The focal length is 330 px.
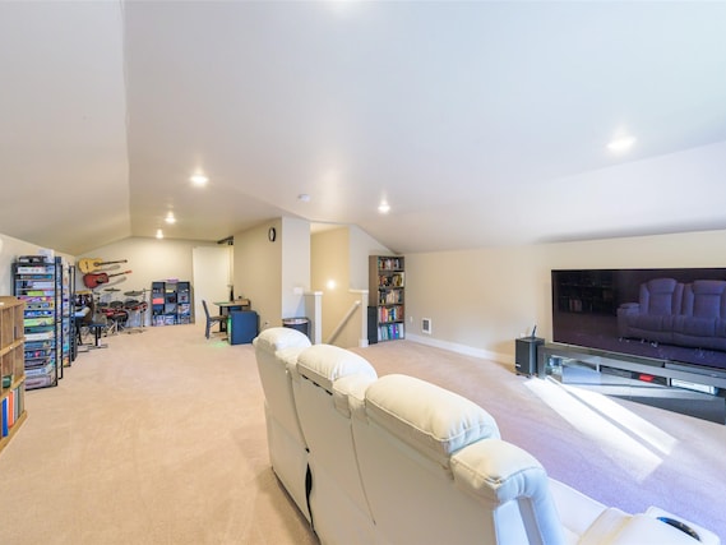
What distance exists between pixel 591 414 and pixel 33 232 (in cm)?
648

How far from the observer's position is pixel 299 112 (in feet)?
6.73

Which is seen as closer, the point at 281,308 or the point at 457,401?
the point at 457,401

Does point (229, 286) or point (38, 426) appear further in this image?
point (229, 286)

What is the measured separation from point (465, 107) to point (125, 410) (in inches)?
153

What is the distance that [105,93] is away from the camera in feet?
5.75

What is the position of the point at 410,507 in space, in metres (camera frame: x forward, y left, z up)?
(0.95, -0.13, -0.67)

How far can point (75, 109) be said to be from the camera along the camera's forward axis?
179 centimetres

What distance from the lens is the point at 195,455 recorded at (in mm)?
2400

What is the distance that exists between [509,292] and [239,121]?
13.8 feet

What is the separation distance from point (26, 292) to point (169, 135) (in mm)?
3112

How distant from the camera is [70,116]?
1.84 metres

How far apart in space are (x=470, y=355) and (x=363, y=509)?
4.40 meters

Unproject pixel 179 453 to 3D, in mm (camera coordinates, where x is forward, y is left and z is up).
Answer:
(2413, 1357, -1337)

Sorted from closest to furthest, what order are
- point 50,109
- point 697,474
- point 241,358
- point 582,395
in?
point 50,109, point 697,474, point 582,395, point 241,358

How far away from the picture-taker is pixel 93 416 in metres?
3.00

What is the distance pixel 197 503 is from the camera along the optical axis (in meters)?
1.90

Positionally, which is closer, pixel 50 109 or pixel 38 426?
pixel 50 109

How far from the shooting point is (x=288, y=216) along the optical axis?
212 inches

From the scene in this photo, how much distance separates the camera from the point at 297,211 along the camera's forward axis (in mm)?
4924

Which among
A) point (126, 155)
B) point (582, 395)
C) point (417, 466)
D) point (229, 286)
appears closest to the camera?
point (417, 466)

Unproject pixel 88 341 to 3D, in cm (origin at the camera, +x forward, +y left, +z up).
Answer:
(635, 535, -134)

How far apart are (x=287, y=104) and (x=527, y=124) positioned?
150 centimetres
